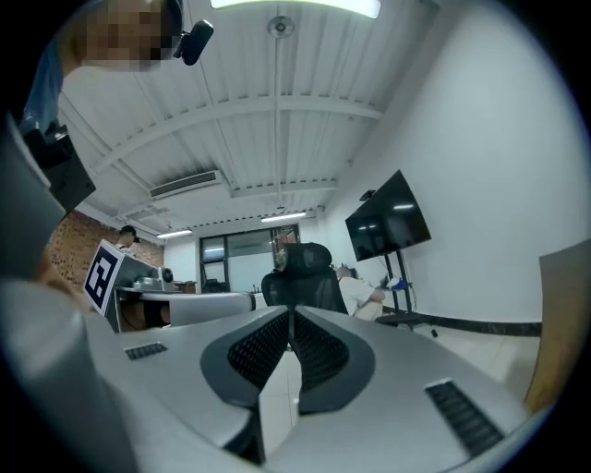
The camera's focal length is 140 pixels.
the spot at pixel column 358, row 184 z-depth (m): 2.22
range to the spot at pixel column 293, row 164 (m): 2.33
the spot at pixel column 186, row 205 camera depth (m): 2.59
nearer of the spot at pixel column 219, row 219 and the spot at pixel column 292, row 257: spot at pixel column 292, row 257
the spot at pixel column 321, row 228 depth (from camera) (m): 3.98
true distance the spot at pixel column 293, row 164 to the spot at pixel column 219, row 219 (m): 2.55
